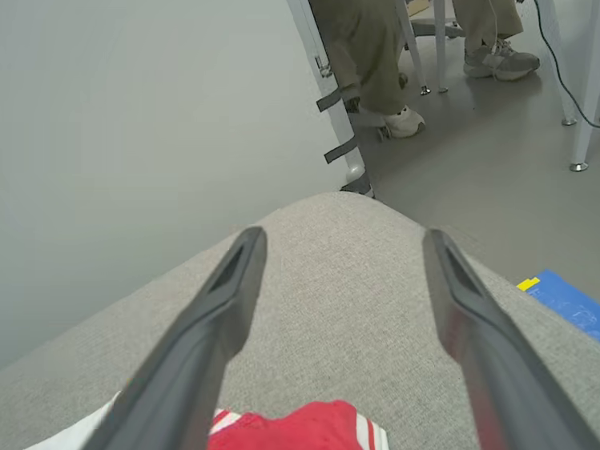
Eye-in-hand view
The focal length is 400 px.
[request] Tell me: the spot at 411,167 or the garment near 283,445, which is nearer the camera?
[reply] The garment near 283,445 is in front.
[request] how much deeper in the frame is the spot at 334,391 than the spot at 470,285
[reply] Just about 6.6 inches.
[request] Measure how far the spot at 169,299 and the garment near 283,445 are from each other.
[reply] Somewhere around 8.5 inches.
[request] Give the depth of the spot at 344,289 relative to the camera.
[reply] Looks like 12.9 inches.
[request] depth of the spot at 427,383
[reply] Depth: 9.3 inches.
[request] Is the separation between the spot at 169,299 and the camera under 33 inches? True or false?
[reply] true
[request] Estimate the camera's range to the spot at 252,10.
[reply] It's 22.3 inches away.
